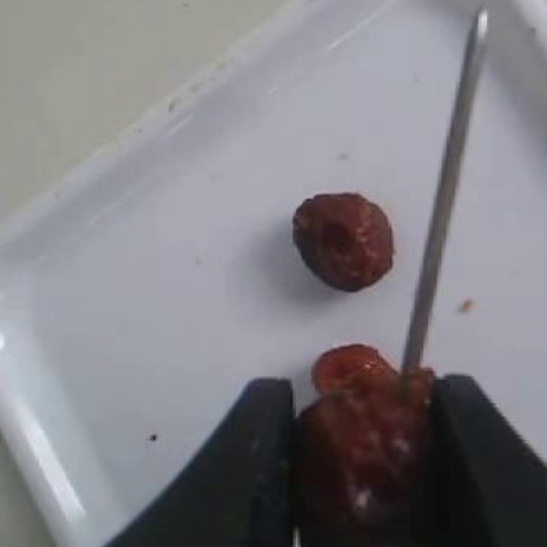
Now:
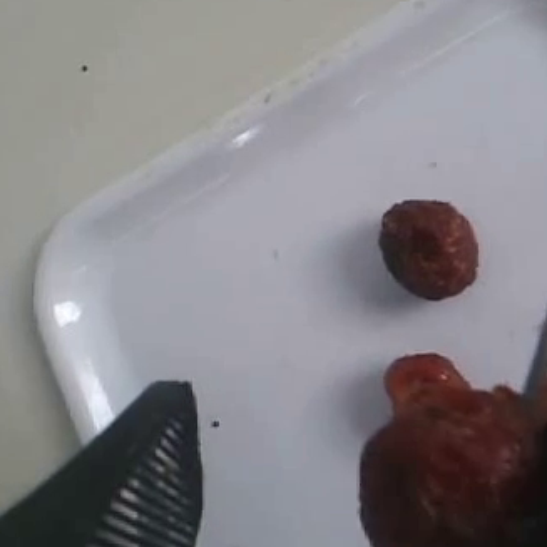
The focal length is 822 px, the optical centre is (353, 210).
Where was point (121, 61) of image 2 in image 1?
[24, 80]
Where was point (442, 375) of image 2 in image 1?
[366, 365]
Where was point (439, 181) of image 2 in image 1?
[350, 171]
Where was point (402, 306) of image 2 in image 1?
[325, 300]
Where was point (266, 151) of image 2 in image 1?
[177, 158]
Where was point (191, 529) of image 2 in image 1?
on the gripper
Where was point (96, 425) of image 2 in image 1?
[35, 455]
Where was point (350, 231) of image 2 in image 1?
[270, 228]
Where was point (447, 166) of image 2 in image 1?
[355, 157]
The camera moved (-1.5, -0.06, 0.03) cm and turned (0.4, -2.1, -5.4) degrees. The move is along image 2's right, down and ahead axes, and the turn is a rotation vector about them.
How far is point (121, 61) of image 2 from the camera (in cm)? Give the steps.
Match in image 1: (24, 80)
Lens distortion: small
With the camera's turn undone = (24, 80) rotated by (-0.4, 2.1, 5.4) degrees = (72, 59)
Disparity in x = 72 - 121 = -49 px
Pixels from centre = 72 - 353 = -281 px
Depth = (focal length · move right - pixels from centre · move ahead) / disparity = (822 · (-1.5) - (-281) · 0.03) / (-49) = (-1233 - (-8.43)) / (-49) = -1224.57 / (-49) = 25.0 cm
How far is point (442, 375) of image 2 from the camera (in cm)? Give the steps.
Match in image 1: (366, 365)
Lens distortion: small
With the camera's turn undone = (366, 365) rotated by (-0.4, 2.1, 5.4) degrees = (381, 373)
Disparity in x = 381 - 442 = -61 px
Pixels from centre = 381 - 353 = 28 px
Depth = (focal length · move right - pixels from centre · move ahead) / disparity = (822 · (-1.5) - 28 · 0.03) / (-61) = (-1233 - 0.84) / (-61) = -1233.84 / (-61) = 20.2 cm
